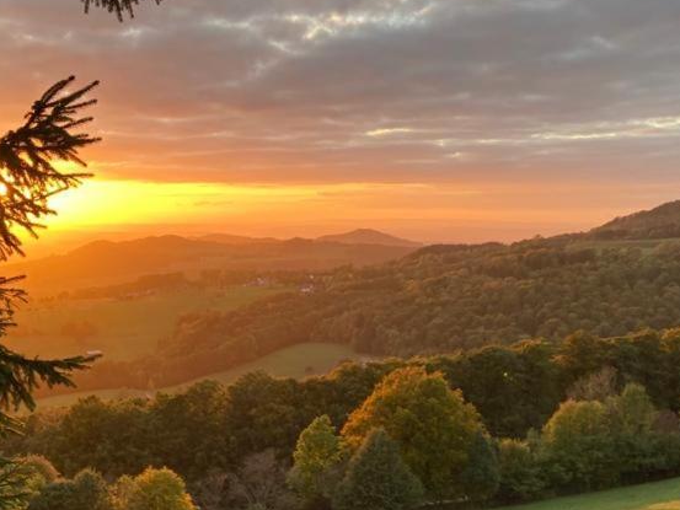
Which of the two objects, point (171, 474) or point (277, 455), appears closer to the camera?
point (171, 474)

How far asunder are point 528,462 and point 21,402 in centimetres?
5596

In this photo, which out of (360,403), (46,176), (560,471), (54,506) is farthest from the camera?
(360,403)

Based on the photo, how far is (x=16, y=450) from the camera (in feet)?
195

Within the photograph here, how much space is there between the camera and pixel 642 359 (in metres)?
78.5

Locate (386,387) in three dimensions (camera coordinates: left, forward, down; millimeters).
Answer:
(-3553, 59758, 10523)

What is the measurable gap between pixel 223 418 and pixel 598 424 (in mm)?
30732

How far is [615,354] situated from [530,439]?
2091 centimetres

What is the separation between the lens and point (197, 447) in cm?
6472

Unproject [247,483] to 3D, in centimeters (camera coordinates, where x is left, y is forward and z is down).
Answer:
(755, 5994, 1855)

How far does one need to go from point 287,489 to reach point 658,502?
2719 centimetres

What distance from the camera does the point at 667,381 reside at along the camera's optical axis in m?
79.3

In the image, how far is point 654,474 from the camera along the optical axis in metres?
59.6

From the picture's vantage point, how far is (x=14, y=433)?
17.2ft

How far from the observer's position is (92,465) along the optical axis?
62.0 m

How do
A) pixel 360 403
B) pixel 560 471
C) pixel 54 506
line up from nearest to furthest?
pixel 54 506, pixel 560 471, pixel 360 403

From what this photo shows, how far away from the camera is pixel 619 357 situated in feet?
252

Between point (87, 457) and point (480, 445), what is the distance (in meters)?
32.8

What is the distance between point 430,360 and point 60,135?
71.3 metres

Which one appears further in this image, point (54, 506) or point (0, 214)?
point (54, 506)

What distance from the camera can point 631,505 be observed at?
43620mm

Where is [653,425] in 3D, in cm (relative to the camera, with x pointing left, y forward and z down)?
(-2608, 6567, 1441)

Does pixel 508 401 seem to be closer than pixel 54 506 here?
No
